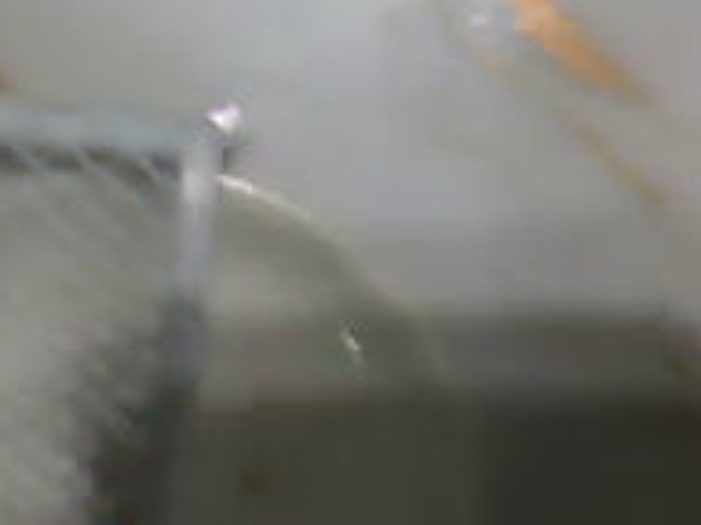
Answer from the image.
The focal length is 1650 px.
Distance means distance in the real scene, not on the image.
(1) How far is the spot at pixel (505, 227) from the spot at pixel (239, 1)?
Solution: The distance is about 0.054 m.
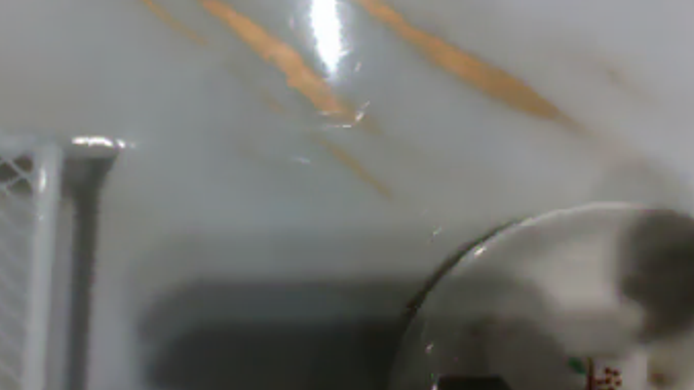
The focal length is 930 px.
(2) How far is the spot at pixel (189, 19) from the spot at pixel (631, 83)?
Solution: The distance is about 0.108 m.
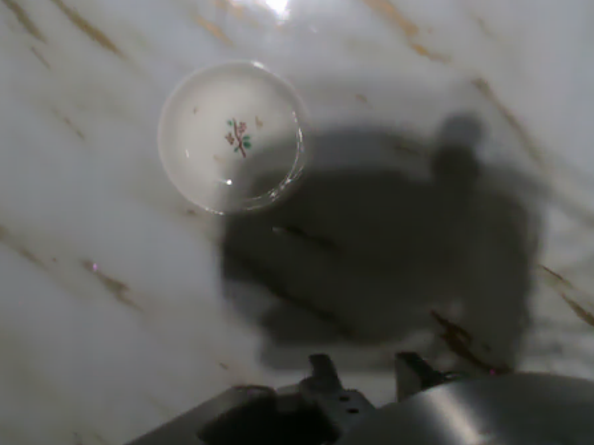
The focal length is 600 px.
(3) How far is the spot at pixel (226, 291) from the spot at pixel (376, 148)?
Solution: The distance is about 0.148 m.
